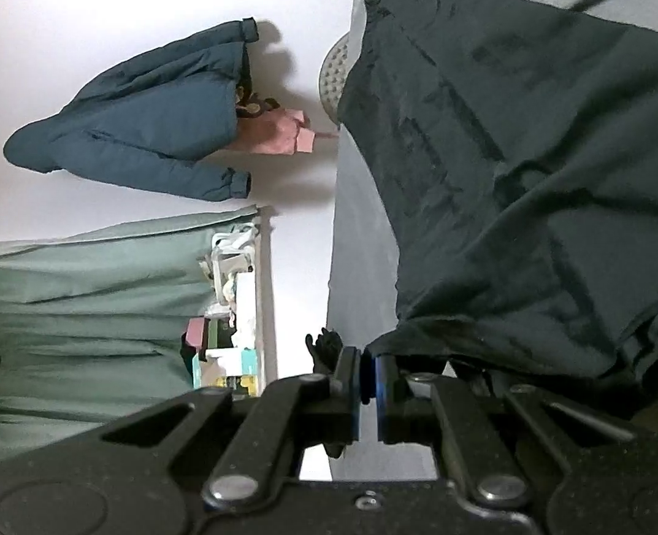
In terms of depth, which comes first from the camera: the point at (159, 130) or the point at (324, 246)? the point at (159, 130)
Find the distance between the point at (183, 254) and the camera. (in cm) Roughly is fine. 146 cm
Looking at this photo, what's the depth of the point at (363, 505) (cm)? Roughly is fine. 6 cm
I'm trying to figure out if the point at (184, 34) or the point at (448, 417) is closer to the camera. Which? the point at (448, 417)
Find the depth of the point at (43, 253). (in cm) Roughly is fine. 138 cm
